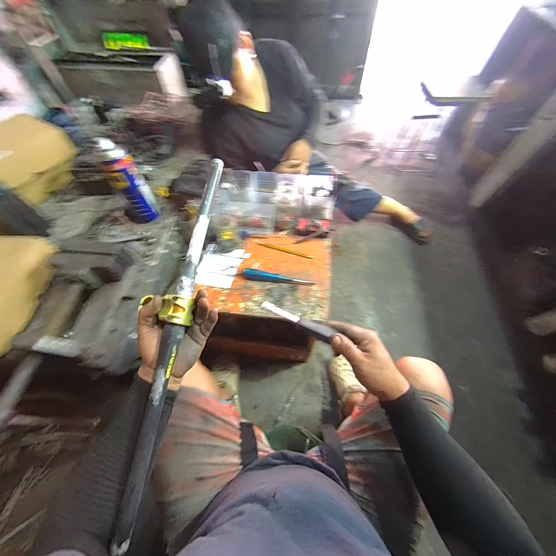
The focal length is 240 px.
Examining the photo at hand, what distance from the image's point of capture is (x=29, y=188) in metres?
0.676

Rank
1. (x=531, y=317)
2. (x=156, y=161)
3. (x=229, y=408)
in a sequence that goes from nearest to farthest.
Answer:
(x=229, y=408), (x=156, y=161), (x=531, y=317)

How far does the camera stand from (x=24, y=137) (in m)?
0.681

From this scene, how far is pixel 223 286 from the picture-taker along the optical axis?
0.663 meters

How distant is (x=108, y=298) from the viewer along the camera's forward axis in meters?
0.539

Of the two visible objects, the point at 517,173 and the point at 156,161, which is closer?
the point at 156,161

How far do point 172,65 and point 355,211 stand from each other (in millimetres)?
1083

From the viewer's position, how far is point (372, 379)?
0.360m

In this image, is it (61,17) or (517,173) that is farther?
(517,173)

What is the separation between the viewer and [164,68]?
3.116ft

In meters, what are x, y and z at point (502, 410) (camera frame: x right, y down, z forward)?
(0.826, 0.488, 0.870)

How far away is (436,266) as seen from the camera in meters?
1.285

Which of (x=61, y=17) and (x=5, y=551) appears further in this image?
(x=61, y=17)

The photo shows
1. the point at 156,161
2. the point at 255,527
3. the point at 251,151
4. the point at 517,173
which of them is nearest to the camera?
the point at 255,527

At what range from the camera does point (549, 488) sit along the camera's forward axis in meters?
0.786

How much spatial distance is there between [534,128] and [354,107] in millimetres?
1508

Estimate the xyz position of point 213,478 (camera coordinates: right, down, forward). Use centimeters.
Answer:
(-11.7, 36.3, 42.8)

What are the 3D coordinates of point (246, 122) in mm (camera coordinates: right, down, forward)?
(-112, -564, 855)

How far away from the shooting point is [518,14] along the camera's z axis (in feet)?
4.172

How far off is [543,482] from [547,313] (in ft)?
1.938

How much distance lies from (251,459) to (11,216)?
80.6cm

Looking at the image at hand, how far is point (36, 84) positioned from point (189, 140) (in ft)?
2.434

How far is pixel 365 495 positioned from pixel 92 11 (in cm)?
183.5
